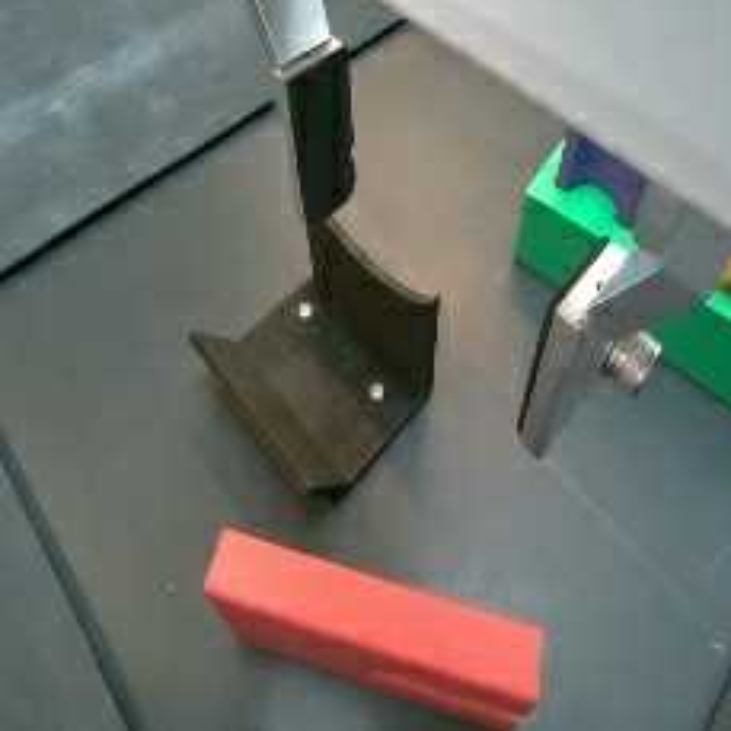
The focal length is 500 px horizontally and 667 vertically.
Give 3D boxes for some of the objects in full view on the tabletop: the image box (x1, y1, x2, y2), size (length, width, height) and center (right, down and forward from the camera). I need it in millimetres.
1. black plastic holder: [192, 220, 441, 495]; [118, 105, 62]; [-34, 0, 324] mm

